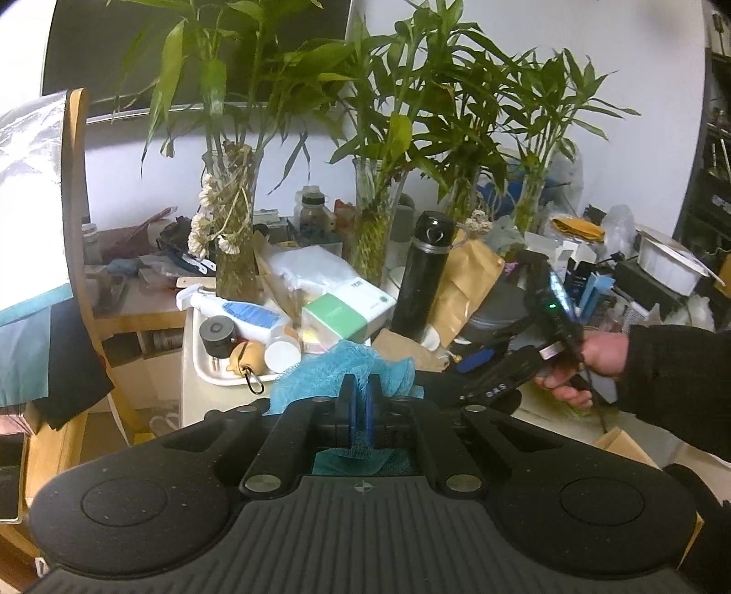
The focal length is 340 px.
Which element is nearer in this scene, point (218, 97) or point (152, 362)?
point (218, 97)

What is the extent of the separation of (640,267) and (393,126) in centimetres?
78.3

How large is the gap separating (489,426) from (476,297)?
0.536 metres

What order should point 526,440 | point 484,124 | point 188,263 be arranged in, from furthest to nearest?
point 188,263, point 484,124, point 526,440

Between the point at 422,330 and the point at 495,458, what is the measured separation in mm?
543

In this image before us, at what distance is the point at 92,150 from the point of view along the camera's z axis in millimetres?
721

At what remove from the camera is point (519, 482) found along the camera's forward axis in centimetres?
5.7

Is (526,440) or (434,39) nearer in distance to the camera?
(526,440)

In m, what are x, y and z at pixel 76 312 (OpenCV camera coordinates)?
(-0.520, 0.015, 0.455)

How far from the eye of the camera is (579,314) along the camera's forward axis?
730 mm

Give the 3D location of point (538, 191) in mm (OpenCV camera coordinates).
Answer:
(464, -298, 772)

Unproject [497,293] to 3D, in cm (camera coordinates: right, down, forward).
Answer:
(28.6, -2.4, 67.6)

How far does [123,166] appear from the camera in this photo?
2.625ft

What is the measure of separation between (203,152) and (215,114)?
0.698 m

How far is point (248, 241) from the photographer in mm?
576

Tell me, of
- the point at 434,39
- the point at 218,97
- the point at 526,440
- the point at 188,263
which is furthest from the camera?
the point at 188,263

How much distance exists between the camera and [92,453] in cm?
67.5

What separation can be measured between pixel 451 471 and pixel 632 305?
89.3cm

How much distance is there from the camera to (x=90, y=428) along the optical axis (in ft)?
2.415

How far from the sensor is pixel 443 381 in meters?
0.425

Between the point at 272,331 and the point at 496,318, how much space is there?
396 mm

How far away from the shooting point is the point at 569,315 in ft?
0.922

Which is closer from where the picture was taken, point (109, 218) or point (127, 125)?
point (127, 125)
